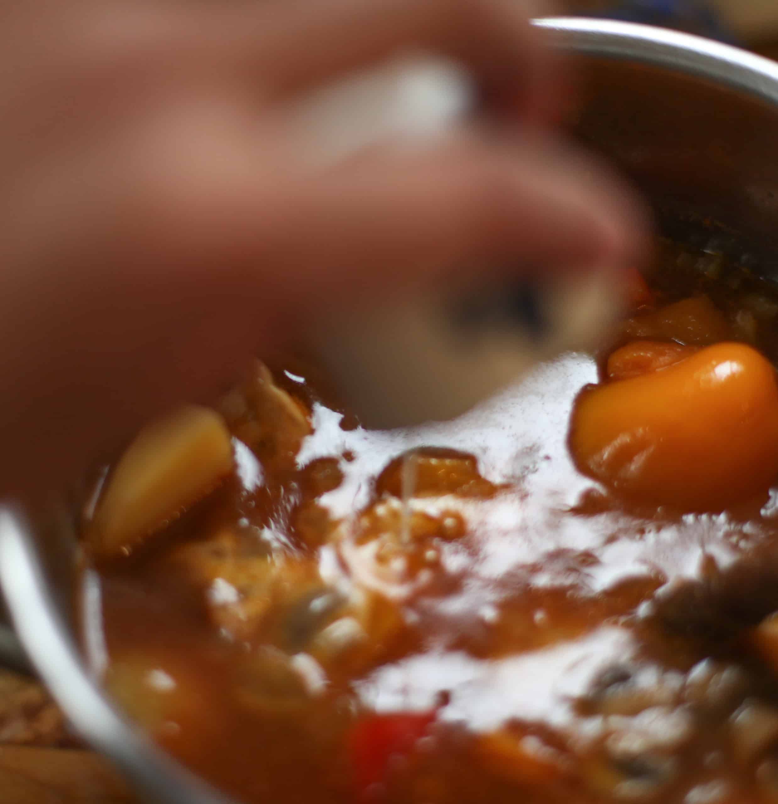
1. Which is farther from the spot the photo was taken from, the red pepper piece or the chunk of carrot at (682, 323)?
chunk of carrot
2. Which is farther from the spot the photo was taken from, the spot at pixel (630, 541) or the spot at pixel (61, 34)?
spot at pixel (630, 541)
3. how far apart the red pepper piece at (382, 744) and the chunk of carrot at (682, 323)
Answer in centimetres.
14.0
